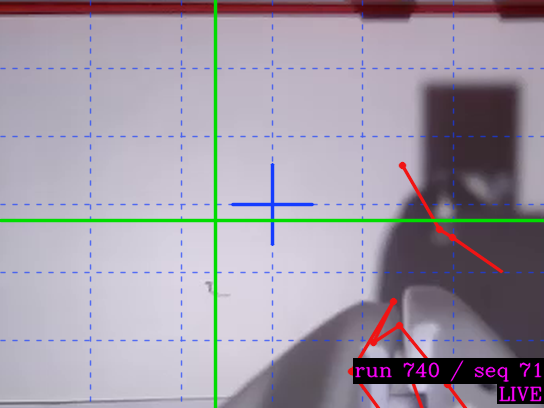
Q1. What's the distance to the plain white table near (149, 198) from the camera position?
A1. 26.0 cm.

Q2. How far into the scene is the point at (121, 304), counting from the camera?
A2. 25.9 cm.

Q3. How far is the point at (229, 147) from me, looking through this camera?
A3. 25.7 cm.

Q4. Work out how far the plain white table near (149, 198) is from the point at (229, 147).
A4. 4.3 cm.

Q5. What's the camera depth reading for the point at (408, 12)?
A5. 25.1 cm.

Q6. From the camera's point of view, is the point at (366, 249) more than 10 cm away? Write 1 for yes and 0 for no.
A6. 1

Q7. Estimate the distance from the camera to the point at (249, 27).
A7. 25.8 cm.

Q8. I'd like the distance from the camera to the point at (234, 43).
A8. 25.8 cm.

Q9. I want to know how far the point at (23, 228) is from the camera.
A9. 26.4 cm.

